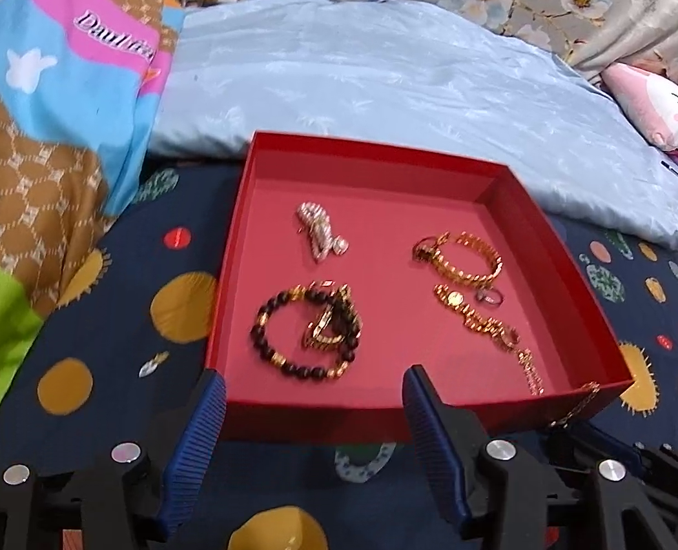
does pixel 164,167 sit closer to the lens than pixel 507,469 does No
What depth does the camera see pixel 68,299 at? Approx. 0.221 meters
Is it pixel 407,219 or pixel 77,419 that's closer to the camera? Pixel 77,419
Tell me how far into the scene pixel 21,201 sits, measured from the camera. Approx. 0.210 meters
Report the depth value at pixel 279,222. Approx. 0.307 meters
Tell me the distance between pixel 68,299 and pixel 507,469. Approx. 0.265 meters
